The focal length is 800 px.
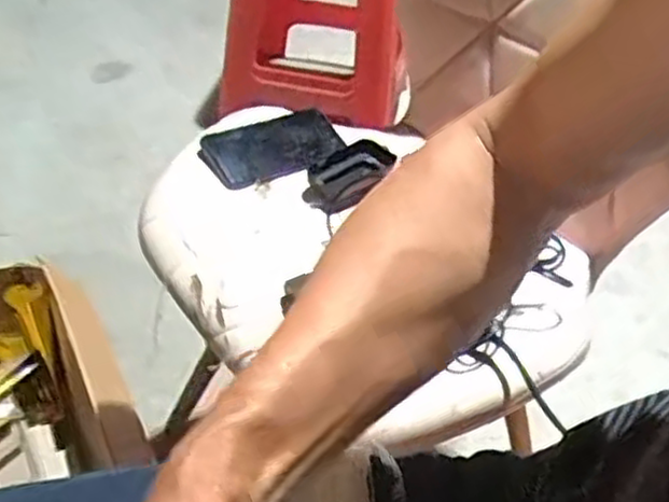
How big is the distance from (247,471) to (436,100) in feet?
2.28

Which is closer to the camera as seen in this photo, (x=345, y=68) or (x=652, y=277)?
(x=652, y=277)

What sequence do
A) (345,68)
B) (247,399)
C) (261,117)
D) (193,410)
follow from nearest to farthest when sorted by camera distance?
1. (247,399)
2. (261,117)
3. (193,410)
4. (345,68)

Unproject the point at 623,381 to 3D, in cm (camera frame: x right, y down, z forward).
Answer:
(47.7, 21.6, 133.3)

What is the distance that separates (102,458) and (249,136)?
0.54 meters

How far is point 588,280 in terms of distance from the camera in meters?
0.83

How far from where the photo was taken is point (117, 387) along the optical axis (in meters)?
1.31

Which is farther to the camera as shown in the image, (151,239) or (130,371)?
(130,371)

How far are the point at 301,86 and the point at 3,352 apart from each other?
803 millimetres

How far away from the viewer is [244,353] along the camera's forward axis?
0.70 m

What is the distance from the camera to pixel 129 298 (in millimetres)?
1328

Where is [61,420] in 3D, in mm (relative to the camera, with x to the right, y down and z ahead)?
(-376, 234, 1104)

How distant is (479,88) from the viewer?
0.90 m

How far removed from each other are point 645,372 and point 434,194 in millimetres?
1085

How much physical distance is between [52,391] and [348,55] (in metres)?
1.25

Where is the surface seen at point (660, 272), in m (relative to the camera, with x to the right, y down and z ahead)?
(0.530, 0.034, 1.308)

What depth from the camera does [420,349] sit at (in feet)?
1.21

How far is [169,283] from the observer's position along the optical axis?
75.8 cm

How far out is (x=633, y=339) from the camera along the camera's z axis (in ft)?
4.34

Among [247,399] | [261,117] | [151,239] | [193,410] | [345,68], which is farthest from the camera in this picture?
[345,68]

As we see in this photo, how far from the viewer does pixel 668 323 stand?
52.40 inches

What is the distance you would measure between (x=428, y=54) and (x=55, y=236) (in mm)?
952

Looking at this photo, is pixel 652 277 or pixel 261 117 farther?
pixel 652 277
